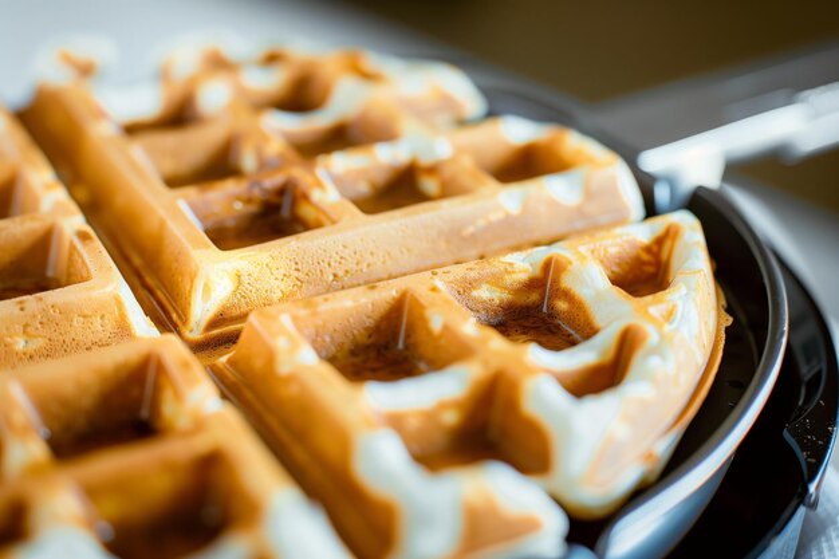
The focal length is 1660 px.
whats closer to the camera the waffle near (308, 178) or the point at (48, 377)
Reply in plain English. That's the point at (48, 377).
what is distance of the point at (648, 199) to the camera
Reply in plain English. Approximately 11.2 inches.
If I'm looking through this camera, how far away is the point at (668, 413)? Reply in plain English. It's about 8.9 inches away.
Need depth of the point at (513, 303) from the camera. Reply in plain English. It's about 9.7 inches away.
